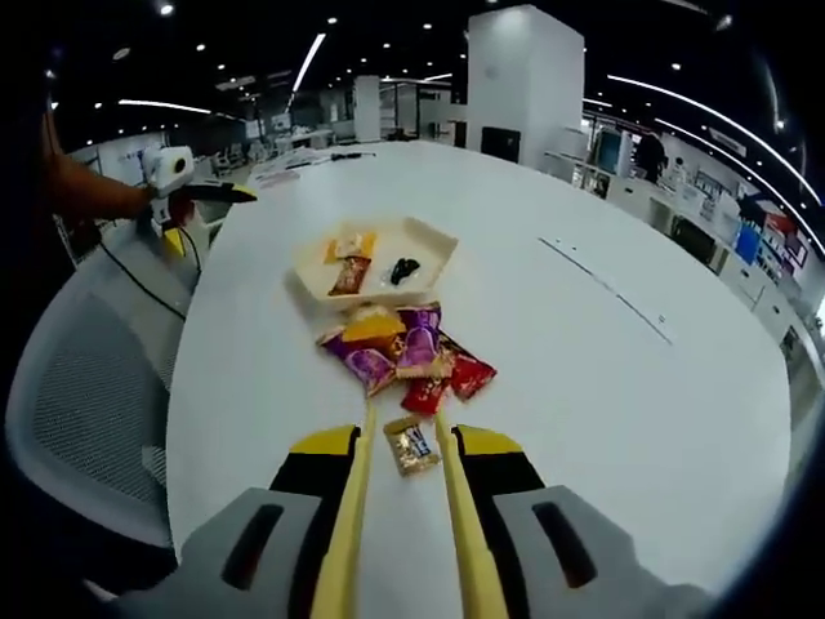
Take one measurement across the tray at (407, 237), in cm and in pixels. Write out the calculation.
Real size: about 20.6 cm
Opposite edges: (295, 270), (450, 255)
Apparent size = sqrt((450 - 295)^2 + (270 - 255)^2) = 156 px
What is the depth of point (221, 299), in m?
0.313
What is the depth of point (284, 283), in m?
0.338
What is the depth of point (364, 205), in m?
0.556
